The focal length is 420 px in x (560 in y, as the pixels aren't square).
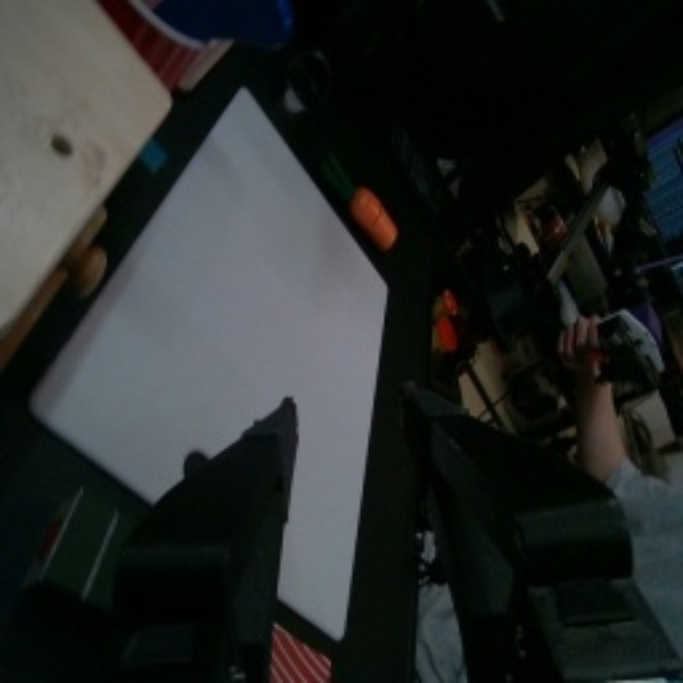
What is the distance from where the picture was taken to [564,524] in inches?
2.85

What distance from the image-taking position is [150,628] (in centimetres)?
6.9

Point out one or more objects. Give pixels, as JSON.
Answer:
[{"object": "board", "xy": [222, 350]}]

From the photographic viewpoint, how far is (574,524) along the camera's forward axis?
7.2 cm

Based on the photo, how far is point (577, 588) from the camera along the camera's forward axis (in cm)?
7.2
